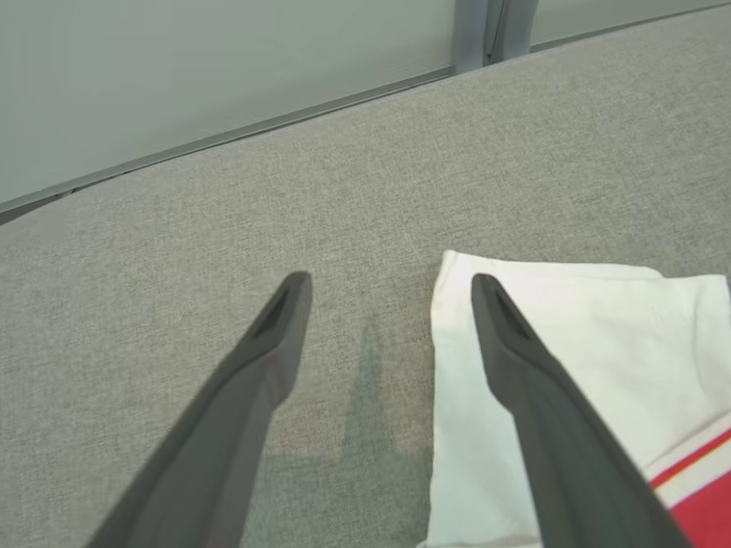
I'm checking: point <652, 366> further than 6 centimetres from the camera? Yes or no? Yes.
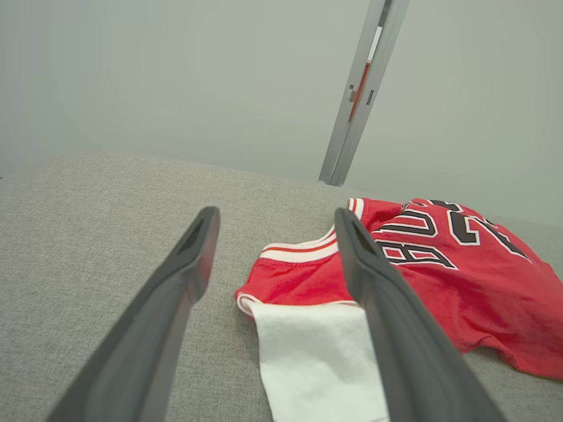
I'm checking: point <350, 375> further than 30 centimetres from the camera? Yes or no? No.
